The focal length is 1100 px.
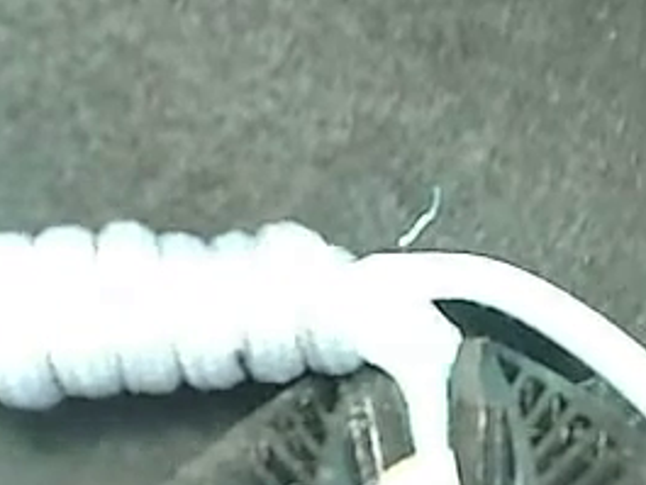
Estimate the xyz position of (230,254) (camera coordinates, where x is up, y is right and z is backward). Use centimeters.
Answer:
(-0.1, -1.0, -12.6)

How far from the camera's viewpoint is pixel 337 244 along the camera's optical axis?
0.433 ft

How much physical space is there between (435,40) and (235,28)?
2.4cm

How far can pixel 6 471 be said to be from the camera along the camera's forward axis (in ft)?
0.415

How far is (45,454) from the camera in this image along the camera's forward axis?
0.410 ft

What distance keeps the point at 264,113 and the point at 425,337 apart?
34 millimetres

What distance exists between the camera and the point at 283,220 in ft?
0.432

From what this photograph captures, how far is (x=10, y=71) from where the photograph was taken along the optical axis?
0.129 meters

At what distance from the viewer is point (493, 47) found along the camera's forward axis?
0.138 metres

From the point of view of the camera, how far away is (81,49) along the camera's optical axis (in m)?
0.130

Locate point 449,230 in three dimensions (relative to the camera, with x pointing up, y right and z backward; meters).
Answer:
(0.001, 0.015, -0.135)

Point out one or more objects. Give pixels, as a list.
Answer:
- white pull cord [162, 310]

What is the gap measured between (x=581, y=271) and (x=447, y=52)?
32mm

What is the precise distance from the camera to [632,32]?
141 mm

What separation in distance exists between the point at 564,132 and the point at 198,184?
4.6cm
